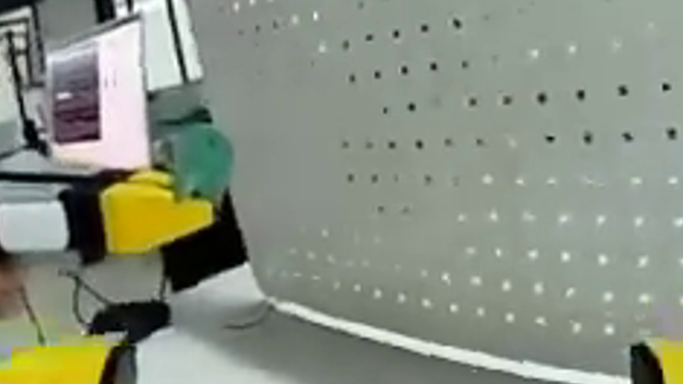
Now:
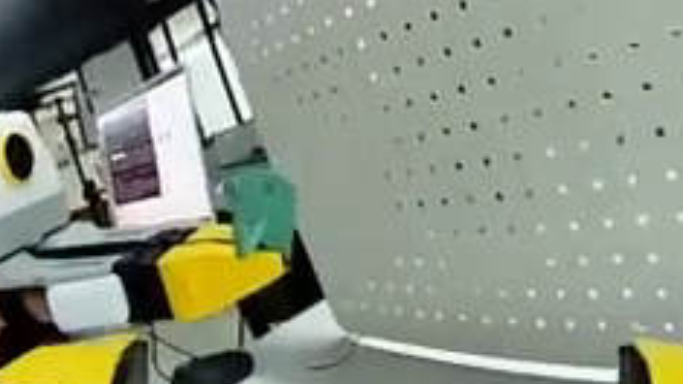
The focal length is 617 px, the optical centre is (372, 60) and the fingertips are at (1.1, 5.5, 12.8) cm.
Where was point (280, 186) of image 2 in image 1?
[221, 143]
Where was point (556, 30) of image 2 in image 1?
[506, 29]
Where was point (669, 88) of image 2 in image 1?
[605, 98]
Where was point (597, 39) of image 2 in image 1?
[544, 42]
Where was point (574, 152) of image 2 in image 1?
[506, 147]
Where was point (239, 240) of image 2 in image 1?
[177, 186]
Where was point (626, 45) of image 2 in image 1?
[571, 51]
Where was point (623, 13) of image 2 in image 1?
[574, 21]
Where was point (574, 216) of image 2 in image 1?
[497, 209]
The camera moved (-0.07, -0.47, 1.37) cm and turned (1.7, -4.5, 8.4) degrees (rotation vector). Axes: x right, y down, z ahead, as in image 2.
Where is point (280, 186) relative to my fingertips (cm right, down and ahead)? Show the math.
Same point in image 1: (221, 143)
Lens distortion: small
Without the rotation = (221, 143) rotated by (-1.7, 4.5, -8.4) degrees = (286, 178)
Shift in y = 178 - 186 = -8 px, too small to triangulate
Estimated depth ~ 24.0 cm
Right of the camera = (x - centre x) * depth / focal length = (280 - 372) * 24.0 / 617 = -3.6 cm
Down from the camera = (y - centre y) * depth / focal length = (186 - 60) * 24.0 / 617 = 4.9 cm
From the fingertips = (right, down, depth) - fingertips = (-3.6, 4.9, 24.0) - (1.1, 5.5, 12.8) = (-4.7, -0.6, 11.2) cm
Between the fingers? no
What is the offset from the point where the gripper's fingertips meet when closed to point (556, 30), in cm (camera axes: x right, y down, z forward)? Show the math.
Same point in image 1: (506, 29)
Lens distortion: small
Without the rotation = (506, 29) rotated by (-1.7, 4.5, -8.4) degrees = (553, 24)
Shift in y = 24 - 30 = -6 px, too small to triangulate
Estimated depth ~ 34.2 cm
Right of the camera ~ 10.5 cm
Down from the camera ~ -1.7 cm
From the fingertips = (right, down, depth) - fingertips = (10.5, -1.7, 34.2) - (1.1, 5.5, 12.8) = (9.4, -7.2, 21.4) cm
Between the fingers? no
